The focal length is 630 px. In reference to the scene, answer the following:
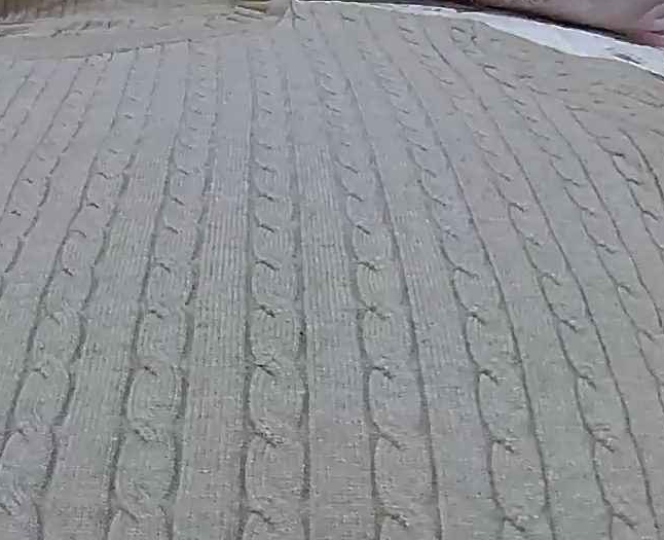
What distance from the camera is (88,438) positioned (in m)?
0.13

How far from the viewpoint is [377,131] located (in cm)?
23.1

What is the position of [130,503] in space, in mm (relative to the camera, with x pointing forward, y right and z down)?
(117, -41, 46)

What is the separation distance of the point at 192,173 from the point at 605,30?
37.6 cm

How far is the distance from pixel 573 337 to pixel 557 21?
36.3cm

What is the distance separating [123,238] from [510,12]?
363 mm

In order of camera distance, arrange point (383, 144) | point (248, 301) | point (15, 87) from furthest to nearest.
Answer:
point (15, 87), point (383, 144), point (248, 301)

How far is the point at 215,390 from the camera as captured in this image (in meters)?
0.14

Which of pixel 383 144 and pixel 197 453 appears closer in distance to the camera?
pixel 197 453

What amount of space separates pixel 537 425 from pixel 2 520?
121 mm

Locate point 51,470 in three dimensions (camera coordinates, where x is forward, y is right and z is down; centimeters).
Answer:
(12.1, -6.0, 4.1)

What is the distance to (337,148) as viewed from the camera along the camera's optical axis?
225 millimetres

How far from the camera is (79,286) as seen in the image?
0.17 metres

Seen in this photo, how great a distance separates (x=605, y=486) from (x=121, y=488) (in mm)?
105

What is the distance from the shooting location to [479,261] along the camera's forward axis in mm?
181

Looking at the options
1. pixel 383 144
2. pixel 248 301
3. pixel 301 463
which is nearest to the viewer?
pixel 301 463

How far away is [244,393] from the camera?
142mm

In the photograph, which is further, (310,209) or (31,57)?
(31,57)

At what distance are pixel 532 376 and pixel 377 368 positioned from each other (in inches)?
1.52

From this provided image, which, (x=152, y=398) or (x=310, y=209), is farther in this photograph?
(x=310, y=209)

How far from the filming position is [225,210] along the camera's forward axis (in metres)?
0.20

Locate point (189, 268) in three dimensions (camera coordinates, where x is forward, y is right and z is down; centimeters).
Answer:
(17.3, -3.9, -0.1)

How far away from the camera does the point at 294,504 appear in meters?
0.12
